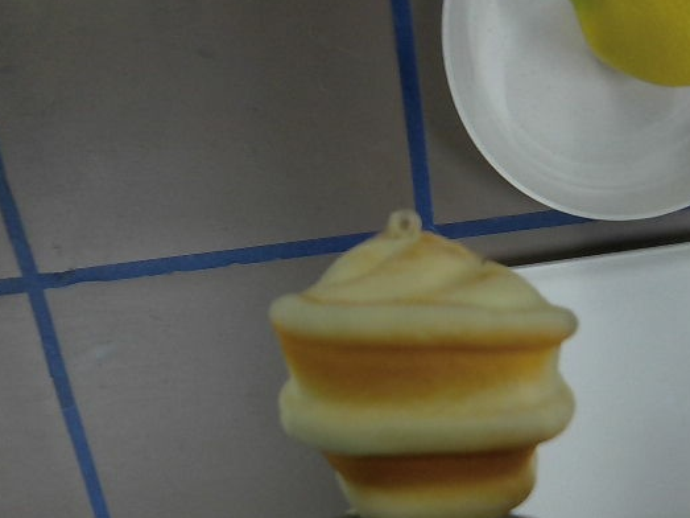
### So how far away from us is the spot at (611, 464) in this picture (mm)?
401 millimetres

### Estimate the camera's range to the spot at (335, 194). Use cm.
35.8 centimetres

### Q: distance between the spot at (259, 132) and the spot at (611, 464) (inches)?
12.3 inches

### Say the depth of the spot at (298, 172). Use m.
0.354 metres

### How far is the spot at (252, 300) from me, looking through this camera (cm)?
37.7 centimetres

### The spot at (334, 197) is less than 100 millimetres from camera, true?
no

